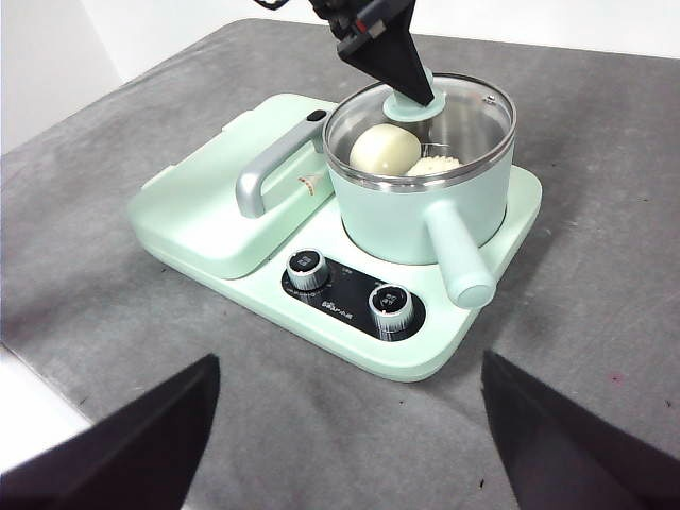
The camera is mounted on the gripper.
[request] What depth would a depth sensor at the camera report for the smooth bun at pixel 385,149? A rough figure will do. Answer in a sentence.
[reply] The depth of the smooth bun at pixel 385,149 is 0.41m.
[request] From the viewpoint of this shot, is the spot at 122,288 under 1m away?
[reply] yes
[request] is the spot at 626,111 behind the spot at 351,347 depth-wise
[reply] yes
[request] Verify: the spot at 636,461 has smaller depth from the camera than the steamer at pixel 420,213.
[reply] yes
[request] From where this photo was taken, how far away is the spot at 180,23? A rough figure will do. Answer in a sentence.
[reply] Along the camera's viewing axis, the spot at 180,23 is 1.20m out.
